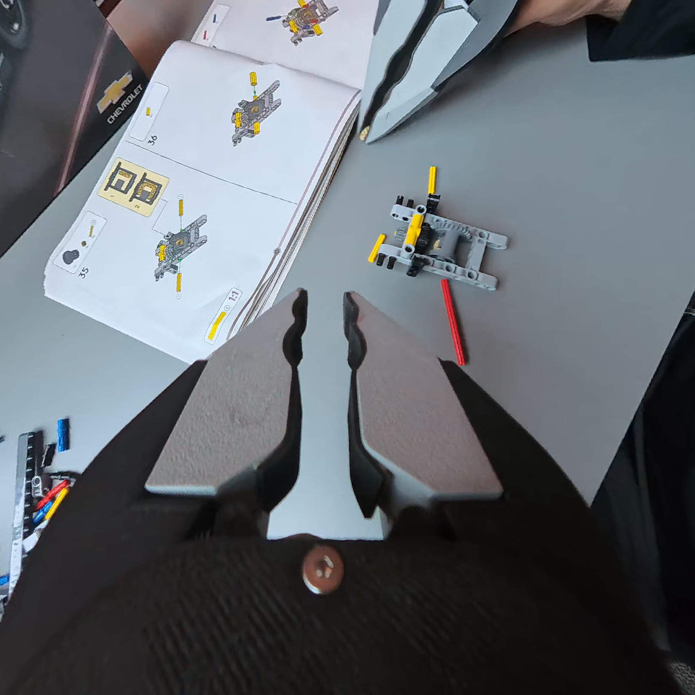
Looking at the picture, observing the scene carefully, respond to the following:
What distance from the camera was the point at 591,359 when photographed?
0.804 feet

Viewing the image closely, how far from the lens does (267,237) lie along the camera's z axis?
0.268 m

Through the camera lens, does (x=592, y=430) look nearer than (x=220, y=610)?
No

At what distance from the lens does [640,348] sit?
0.801 feet

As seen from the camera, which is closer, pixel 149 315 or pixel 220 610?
pixel 220 610

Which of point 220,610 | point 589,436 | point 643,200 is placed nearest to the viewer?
point 220,610

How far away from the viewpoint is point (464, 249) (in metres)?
0.263

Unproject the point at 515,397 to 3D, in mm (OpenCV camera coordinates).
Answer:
(111, 32, 245)

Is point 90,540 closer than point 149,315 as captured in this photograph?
Yes

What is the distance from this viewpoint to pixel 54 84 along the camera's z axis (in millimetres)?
246

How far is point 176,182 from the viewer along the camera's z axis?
0.936 ft

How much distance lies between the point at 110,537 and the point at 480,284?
249 mm

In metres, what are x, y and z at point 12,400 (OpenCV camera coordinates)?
(-0.270, 0.041, 0.266)

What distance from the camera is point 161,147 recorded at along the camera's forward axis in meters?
0.289

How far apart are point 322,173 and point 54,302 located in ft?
0.819

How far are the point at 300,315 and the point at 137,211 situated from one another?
0.258 metres

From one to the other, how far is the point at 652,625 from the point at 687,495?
122 mm

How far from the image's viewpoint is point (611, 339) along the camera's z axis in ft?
0.808

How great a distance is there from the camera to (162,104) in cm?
29.1

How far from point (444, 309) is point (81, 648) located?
0.807 feet

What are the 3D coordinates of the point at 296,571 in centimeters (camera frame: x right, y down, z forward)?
(-0.8, 3.2, 5.2)

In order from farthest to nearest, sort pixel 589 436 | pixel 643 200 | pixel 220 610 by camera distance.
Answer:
pixel 643 200, pixel 589 436, pixel 220 610

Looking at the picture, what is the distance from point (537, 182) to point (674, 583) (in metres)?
0.339
